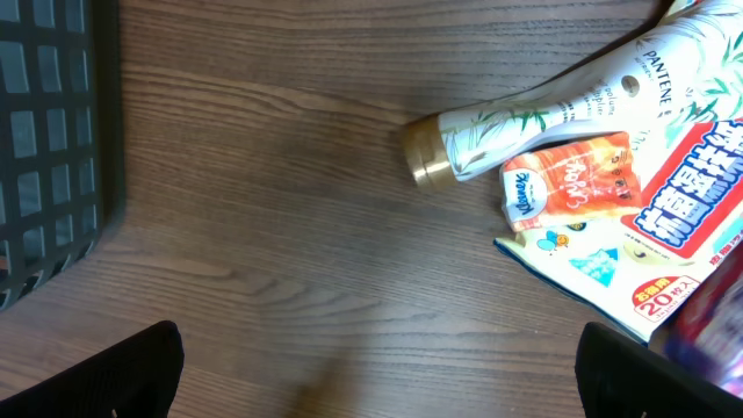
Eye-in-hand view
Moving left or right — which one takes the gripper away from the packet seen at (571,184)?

Left.

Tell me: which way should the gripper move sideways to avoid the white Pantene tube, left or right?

Left.

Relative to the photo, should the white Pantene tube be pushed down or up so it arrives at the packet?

Down.

